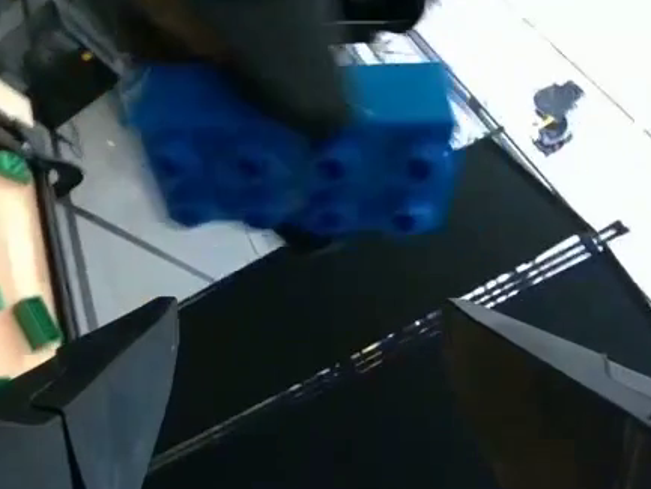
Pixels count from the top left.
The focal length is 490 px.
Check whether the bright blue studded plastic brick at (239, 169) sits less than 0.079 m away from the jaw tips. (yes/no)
yes

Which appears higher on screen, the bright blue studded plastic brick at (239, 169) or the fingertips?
the bright blue studded plastic brick at (239, 169)

